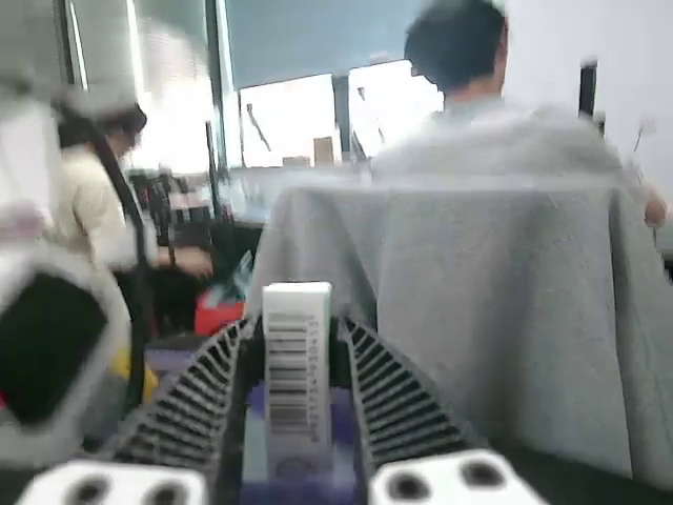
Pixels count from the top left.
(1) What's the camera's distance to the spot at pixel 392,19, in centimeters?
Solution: Depth: 239.0 centimeters.
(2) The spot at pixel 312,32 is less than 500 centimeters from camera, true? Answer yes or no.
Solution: yes
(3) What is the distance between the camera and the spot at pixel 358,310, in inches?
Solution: I'd say 23.2 inches.
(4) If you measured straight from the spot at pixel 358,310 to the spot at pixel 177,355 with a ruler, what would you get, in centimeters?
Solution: Straight line: 23.8 centimeters.
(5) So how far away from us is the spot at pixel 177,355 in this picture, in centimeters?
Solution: It's about 60.9 centimeters away.
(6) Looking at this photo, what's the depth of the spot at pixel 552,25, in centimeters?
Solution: Roughly 191.6 centimeters.
